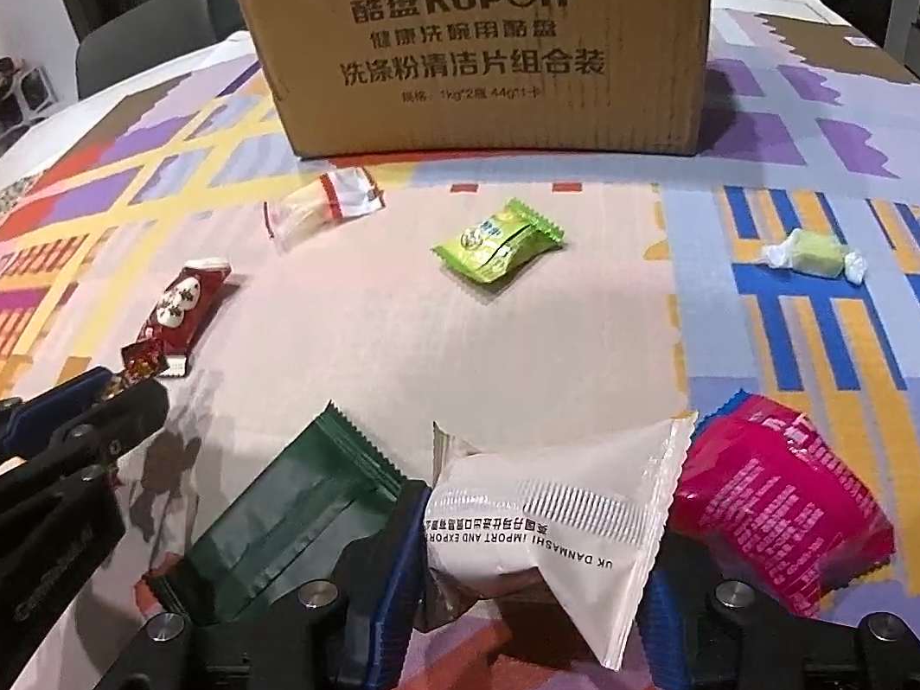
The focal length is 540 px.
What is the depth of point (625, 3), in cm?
19.2
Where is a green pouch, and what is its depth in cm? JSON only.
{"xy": [518, 232], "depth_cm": 20.9}
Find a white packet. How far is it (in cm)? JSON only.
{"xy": [566, 517], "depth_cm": 8.7}
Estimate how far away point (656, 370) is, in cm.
17.8
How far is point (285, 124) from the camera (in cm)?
27.1
